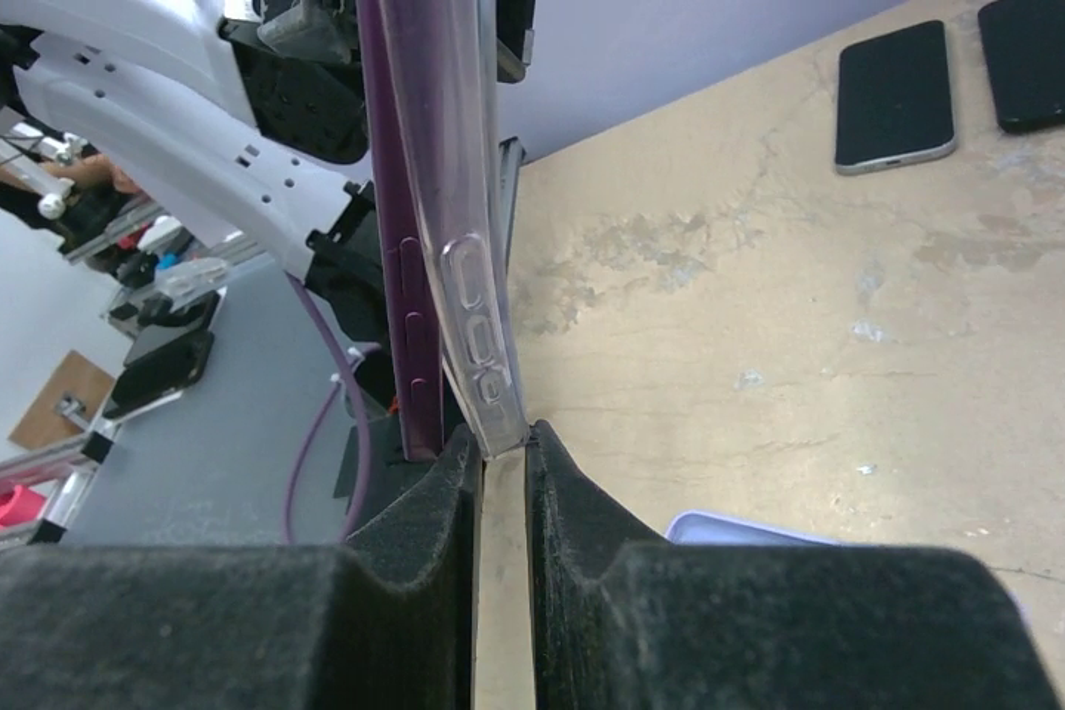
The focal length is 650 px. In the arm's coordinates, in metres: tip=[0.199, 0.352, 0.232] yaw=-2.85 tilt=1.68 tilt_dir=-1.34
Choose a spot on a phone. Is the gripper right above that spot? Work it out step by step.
Phone: at (894, 122)
Going straight down, the gripper lands at: (738, 703)
Gap right in the image ≈ 0.198 m
Gap up in the image ≈ 0.329 m
Image right, in the arm's axes = (cos(yaw), sin(yaw)) = (cos(-2.85), sin(-2.85)) = (-0.958, -0.287)
Image up, in the arm's axes = (-sin(yaw), cos(yaw)) = (0.287, -0.958)
Move = gap right × image right + gap up × image up = 0.198 × (-0.958, -0.287) + 0.329 × (0.287, -0.958) = (-0.095, -0.372) m
Target = tip + move = (0.199, 0.352) + (-0.095, -0.372) = (0.104, -0.020) m
Distance to move = √((-0.095)² + (-0.372)²) = 0.384 m
Lined up (within 0.02 m)? 0.384 ≥ 0.02, so no
